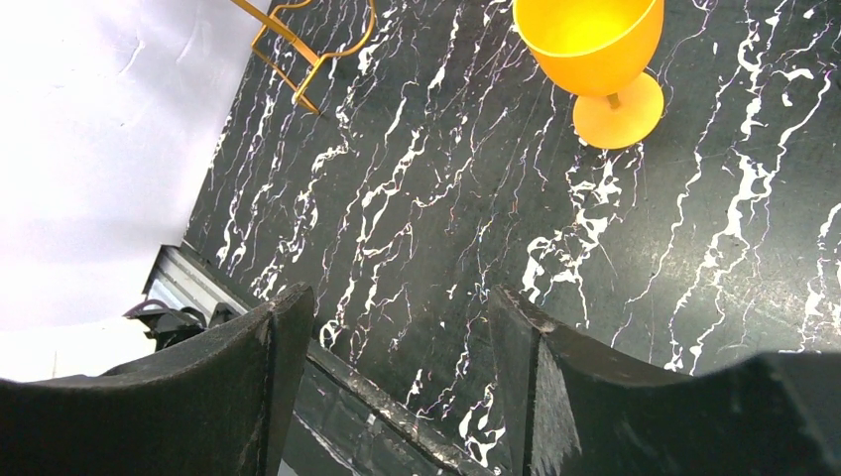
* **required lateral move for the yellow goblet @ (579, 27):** right
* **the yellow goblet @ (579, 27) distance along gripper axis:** 232 mm
